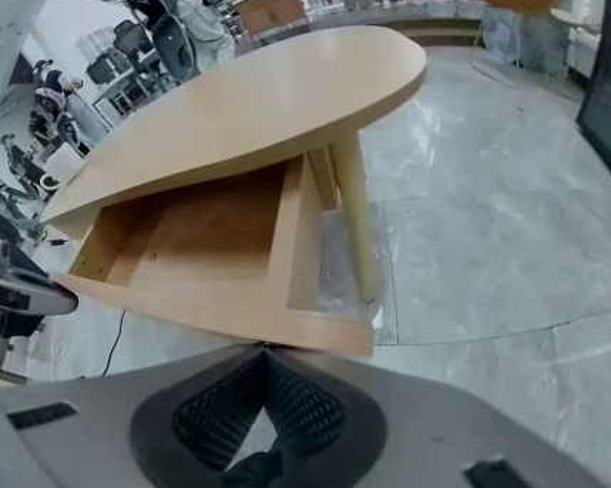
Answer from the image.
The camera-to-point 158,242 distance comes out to 10.0 inches.
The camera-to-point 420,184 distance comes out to 26.2 inches.
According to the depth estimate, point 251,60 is 13.6 inches from the camera.
